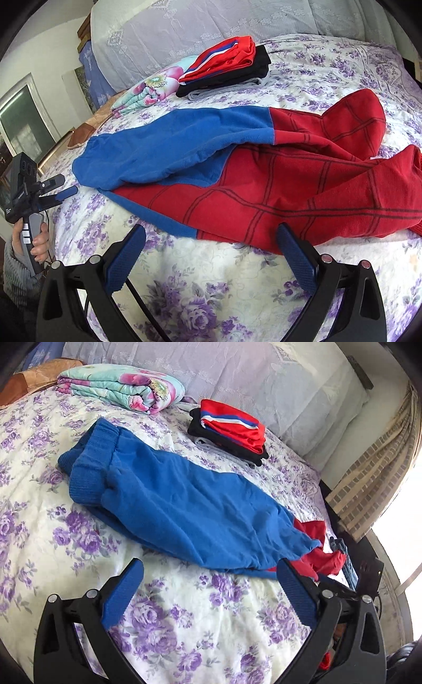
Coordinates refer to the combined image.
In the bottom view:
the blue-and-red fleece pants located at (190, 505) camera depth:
21.0 cm.
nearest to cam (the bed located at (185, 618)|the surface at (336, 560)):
The bed located at (185, 618).
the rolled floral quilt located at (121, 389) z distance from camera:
30.8 cm.
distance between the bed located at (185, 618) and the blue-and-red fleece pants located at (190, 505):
13.7 cm.
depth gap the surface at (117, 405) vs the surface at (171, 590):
19.3 cm.
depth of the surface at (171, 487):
20.0 cm.
